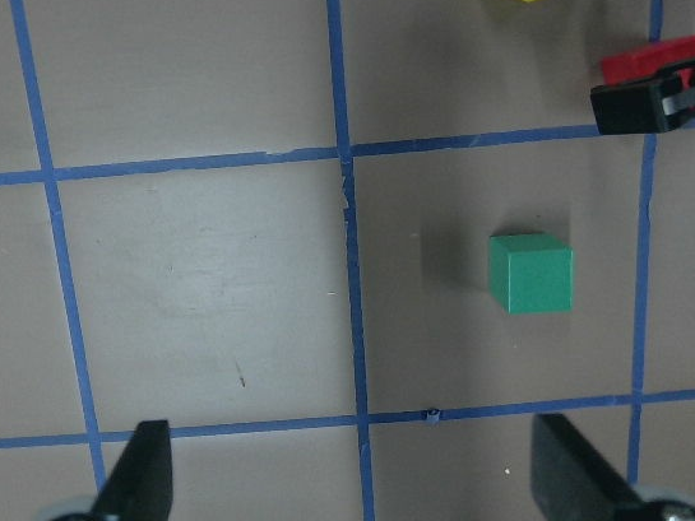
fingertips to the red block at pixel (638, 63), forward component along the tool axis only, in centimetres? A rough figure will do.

27 centimetres

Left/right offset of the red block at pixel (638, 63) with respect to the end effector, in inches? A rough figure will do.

Right 9 inches

